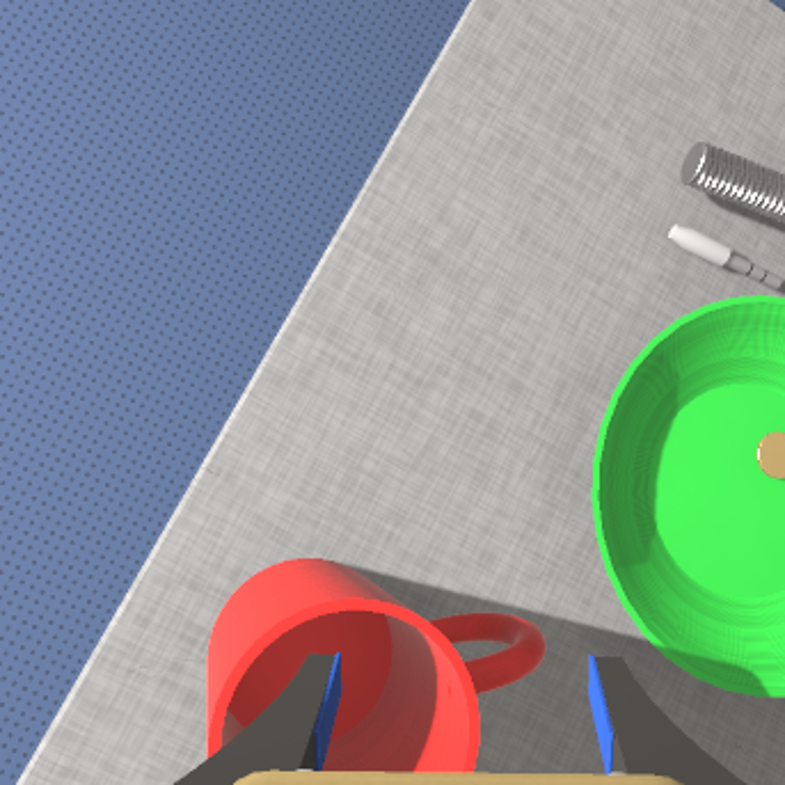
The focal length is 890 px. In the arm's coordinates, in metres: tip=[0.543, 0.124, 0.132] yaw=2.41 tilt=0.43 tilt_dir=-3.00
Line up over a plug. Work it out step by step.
Plug: pixel (722, 255)
Where the gripper would land: (319, 556)
Offset right in the picture: about 0.173 m
Offset up in the picture: about 0.129 m
Picture right, in the arm's axes = (cos(yaw), sin(yaw)) = (cos(2.41), sin(2.41)) = (-0.744, 0.668)
Picture up, in the arm's axes = (-sin(yaw), cos(yaw)) = (-0.668, -0.744)
Move = offset right * picture right + offset up * picture up = 0.173 * (-0.744, 0.668) + 0.129 * (-0.668, -0.744) = (-0.215, 0.020) m
Goal = tip + move = (0.543, 0.124) + (-0.215, 0.020) = (0.328, 0.144) m
Length of the move = sqrt((-0.215)^2 + 0.020^2) = 0.216 m
Already lined up (within 0.02 m)? 0.216 >= 0.02, so no
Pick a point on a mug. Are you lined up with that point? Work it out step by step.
Mug: pixel (381, 667)
Where the gripper would land: (319, 556)
Offset right in the picture: about 0.024 m
Offset up in the picture: about -0.042 m
Picture right, in the arm's axes = (cos(yaw), sin(yaw)) = (cos(2.41), sin(2.41)) = (-0.744, 0.668)
Picture up, in the arm's axes = (-sin(yaw), cos(yaw)) = (-0.668, -0.744)
Move = offset right * picture right + offset up * picture up = 0.024 * (-0.744, 0.668) + (-0.042) * (-0.668, -0.744) = (0.010, 0.047) m
Goal = tip + move = (0.543, 0.124) + (0.010, 0.047) = (0.553, 0.171) m
Length of the move = sqrt(0.010^2 + 0.047^2) = 0.048 m
Lined up (within 0.02 m)? 0.048 >= 0.02, so no
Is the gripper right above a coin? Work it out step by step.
Coin: pixel (776, 454)
Where the gripper would land: (319, 556)
Offset right in the picture: about 0.201 m
Offset up in the picture: about 0.042 m
Picture right, in the arm's axes = (cos(yaw), sin(yaw)) = (cos(2.41), sin(2.41)) = (-0.744, 0.668)
Picture up, in the arm's axes = (-sin(yaw), cos(yaw)) = (-0.668, -0.744)
Move = offset right * picture right + offset up * picture up = 0.201 * (-0.744, 0.668) + 0.042 * (-0.668, -0.744) = (-0.178, 0.103) m
Goal = tip + move = (0.543, 0.124) + (-0.178, 0.103) = (0.365, 0.227) m
Length of the move = sqrt((-0.178)^2 + 0.103^2) = 0.206 m
Lined up (within 0.02 m)? 0.206 >= 0.02, so no
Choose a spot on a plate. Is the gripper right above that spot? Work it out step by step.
Plate: pixel (754, 536)
Where the gripper would land: (319, 556)
Offset right in the picture: about 0.189 m
Offset up in the picture: about 0.006 m
Picture right, in the arm's axes = (cos(yaw), sin(yaw)) = (cos(2.41), sin(2.41)) = (-0.744, 0.668)
Picture up, in the arm's axes = (-sin(yaw), cos(yaw)) = (-0.668, -0.744)
Move = offset right * picture right + offset up * picture up = 0.189 * (-0.744, 0.668) + 0.006 * (-0.668, -0.744) = (-0.145, 0.122) m
Goal = tip + move = (0.543, 0.124) + (-0.145, 0.122) = (0.398, 0.246) m
Length of the move = sqrt((-0.145)^2 + 0.122^2) = 0.189 m
Lined up (within 0.02 m)? 0.189 >= 0.02, so no
